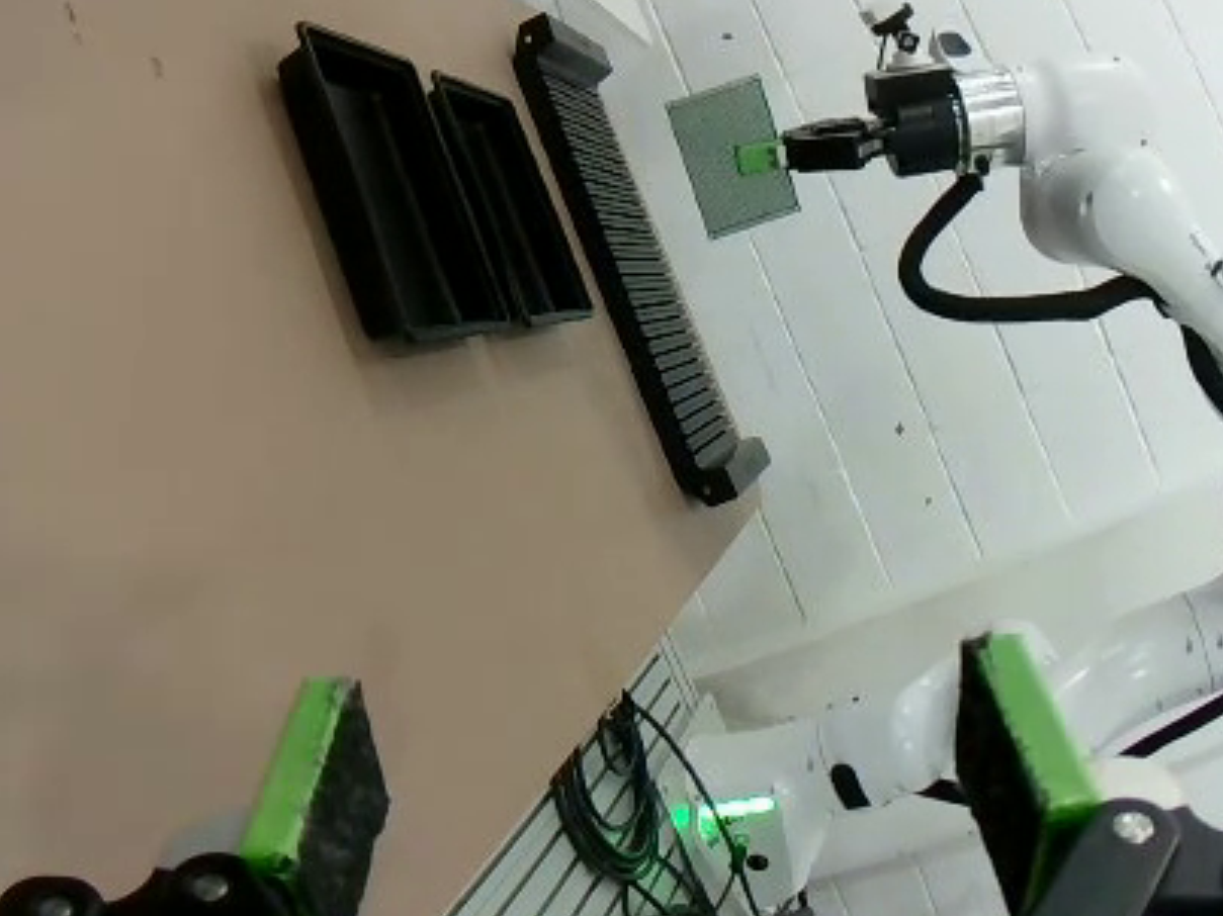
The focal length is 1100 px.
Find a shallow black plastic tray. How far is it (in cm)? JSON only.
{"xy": [535, 271], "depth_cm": 80.6}
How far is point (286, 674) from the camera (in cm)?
40.4
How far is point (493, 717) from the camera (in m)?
0.537
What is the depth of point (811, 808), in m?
1.039
